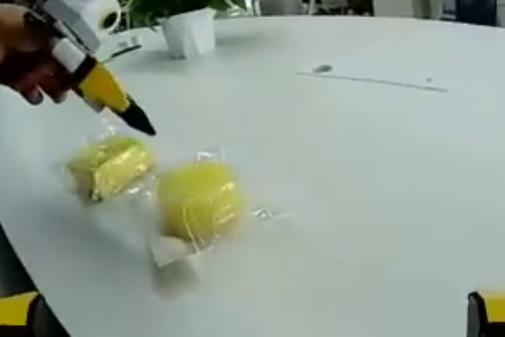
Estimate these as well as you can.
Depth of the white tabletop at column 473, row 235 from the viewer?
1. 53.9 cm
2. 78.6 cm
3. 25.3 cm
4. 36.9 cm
3. 25.3 cm
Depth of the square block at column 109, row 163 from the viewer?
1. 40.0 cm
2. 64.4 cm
1. 40.0 cm
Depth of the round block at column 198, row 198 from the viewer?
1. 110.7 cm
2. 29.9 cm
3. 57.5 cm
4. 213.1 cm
2. 29.9 cm
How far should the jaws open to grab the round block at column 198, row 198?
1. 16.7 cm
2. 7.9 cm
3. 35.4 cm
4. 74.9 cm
2. 7.9 cm
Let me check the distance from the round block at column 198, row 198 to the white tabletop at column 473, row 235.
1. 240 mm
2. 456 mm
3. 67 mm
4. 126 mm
1. 240 mm
